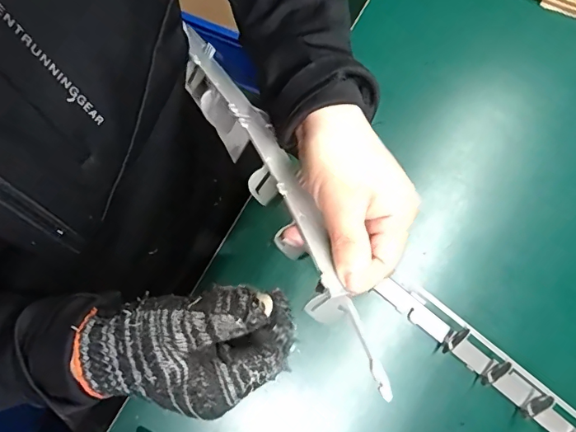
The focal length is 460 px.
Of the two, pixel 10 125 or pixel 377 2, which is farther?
pixel 377 2

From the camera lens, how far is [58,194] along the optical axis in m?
0.240

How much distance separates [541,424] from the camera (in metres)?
0.443

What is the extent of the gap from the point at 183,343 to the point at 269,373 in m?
0.049

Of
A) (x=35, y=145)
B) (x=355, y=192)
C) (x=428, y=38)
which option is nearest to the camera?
(x=35, y=145)

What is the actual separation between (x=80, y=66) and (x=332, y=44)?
0.508ft

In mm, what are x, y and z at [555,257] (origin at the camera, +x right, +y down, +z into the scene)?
(287, 45, 490)

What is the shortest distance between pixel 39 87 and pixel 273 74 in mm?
151

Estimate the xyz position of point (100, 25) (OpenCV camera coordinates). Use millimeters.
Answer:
(-89, -91, 219)

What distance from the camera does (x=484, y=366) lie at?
45.5cm

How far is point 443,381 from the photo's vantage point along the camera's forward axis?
0.459 metres

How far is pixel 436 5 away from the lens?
1.828ft

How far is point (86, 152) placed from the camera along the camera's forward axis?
240 mm

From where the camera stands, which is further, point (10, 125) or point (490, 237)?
point (490, 237)

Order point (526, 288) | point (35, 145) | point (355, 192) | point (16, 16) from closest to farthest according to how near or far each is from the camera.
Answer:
point (16, 16) < point (35, 145) < point (355, 192) < point (526, 288)

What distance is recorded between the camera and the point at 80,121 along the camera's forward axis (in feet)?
0.751

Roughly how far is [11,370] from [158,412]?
219 millimetres

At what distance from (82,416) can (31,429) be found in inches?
14.17

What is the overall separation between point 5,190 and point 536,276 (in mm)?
485

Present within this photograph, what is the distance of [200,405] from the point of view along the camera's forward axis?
0.242 m

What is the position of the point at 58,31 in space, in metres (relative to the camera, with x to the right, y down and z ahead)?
(-0.102, -0.082, 0.204)

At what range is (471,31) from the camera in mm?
553

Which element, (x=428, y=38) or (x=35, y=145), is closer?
(x=35, y=145)
